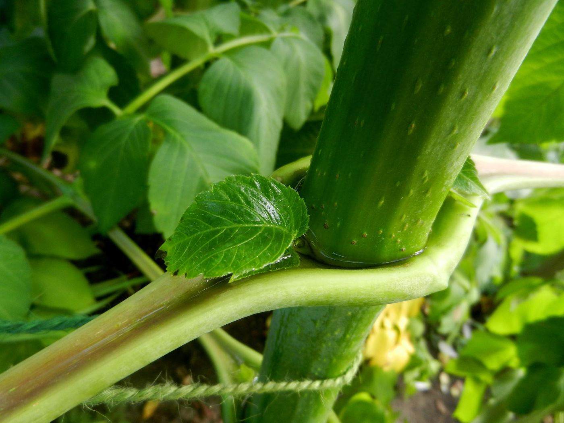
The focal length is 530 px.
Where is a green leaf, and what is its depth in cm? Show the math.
Pixel: (236, 228)
Opposite edges: (165, 259), (301, 200)
Span in the image = sqrt((301 - 165)^2 + (259 - 200)^2) = 148 px
Physical span ≈ 4.0 cm
Depth = focal length * physical span / span in the image = 530 * 4.0 / 148 = 14.3 cm
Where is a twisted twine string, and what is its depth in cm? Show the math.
Pixel: (219, 388)
Opposite edges: (86, 401), (355, 374)
Span in the image = sqrt((355 - 86)^2 + (401 - 374)^2) = 270 px
Physical span ≈ 8.1 cm
Depth = focal length * physical span / span in the image = 530 * 8.1 / 270 = 15.9 cm
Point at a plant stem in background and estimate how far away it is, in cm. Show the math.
Pixel: (195, 65)
Opposite edges: (123, 110), (295, 34)
Span in the image = sqrt((295 - 123)^2 + (110 - 34)^2) = 188 px
Physical span ≈ 11.0 cm
Depth = focal length * physical span / span in the image = 530 * 11.0 / 188 = 31.0 cm
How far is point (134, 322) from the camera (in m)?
0.126
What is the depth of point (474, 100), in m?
0.126
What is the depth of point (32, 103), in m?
0.309
